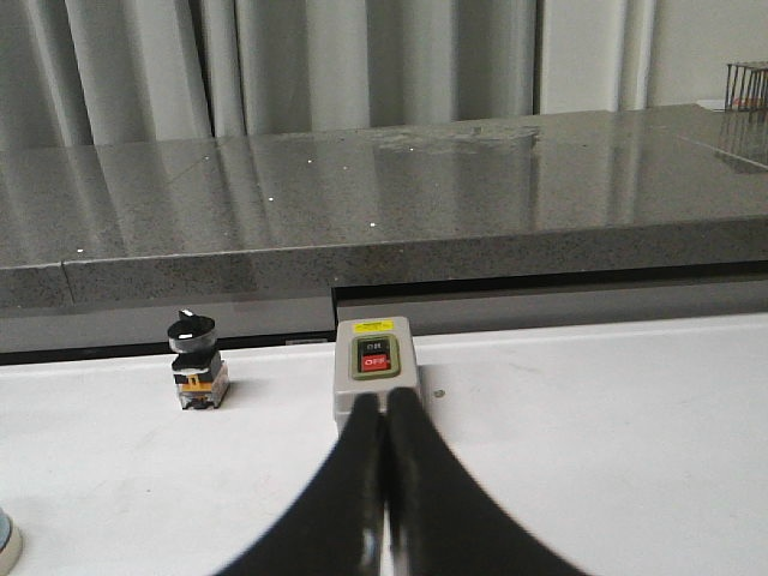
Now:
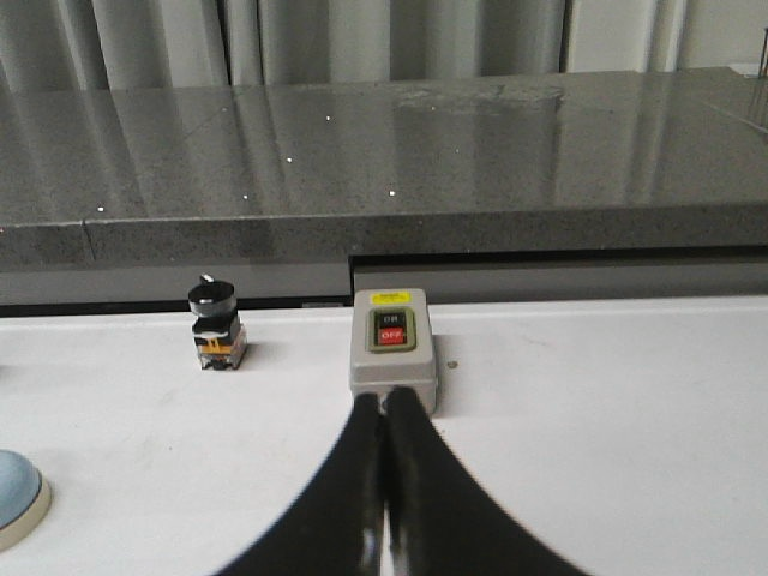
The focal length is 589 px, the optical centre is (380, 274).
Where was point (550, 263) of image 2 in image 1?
[533, 288]
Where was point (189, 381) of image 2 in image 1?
[168, 422]
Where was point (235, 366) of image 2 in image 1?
[217, 405]
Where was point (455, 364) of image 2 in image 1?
[442, 393]
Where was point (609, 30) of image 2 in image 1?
[578, 73]
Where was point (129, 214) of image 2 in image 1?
[108, 254]
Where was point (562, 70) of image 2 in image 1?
[535, 112]
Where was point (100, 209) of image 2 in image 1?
[79, 251]
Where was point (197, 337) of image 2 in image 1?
[177, 375]
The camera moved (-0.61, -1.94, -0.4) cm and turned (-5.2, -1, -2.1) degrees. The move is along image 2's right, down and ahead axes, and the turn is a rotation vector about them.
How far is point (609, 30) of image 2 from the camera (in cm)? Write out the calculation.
Same point in image 1: (578, 73)
Lens distortion: small
Corrected for the turn = (578, 73) rotated by (5.2, 1, 2.1) degrees = (605, 18)
Shift in y = 18 - 30 = -12 px
Pixels from centre = 18 - 274 = -256 px
Depth = (focal length * move down - pixels from centre * move ahead) / shift = (589 * (-1.94) - (-256) * (-0.4)) / (-12) = (-1142.66 - 102.4) / (-12) = -1245.06 / (-12) = 103.8 cm
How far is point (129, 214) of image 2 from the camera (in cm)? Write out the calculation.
Same point in image 1: (108, 254)
Lens distortion: small
Corrected for the turn = (108, 254) rotated by (5.2, 1, 2.1) degrees = (120, 191)
Shift in y = 191 - 214 = -23 px
Pixels from centre = 191 - 274 = -83 px
Depth = (focal length * move down - pixels from centre * move ahead) / shift = (589 * (-1.94) - (-83) * (-0.4)) / (-23) = (-1142.66 - 33.2) / (-23) = -1175.86 / (-23) = 51.1 cm
